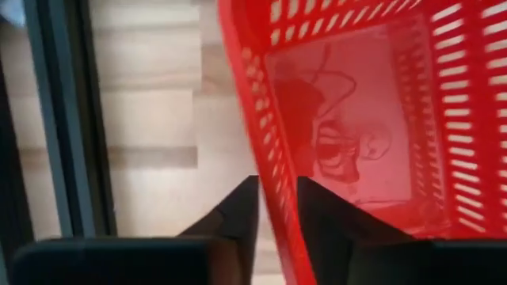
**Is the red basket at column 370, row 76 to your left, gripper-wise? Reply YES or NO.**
NO.

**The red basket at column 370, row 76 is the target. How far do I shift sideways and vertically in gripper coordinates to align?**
5.1 cm to the right, 4.3 cm up.

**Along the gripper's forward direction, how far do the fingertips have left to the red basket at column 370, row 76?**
Roughly 4.4 cm.

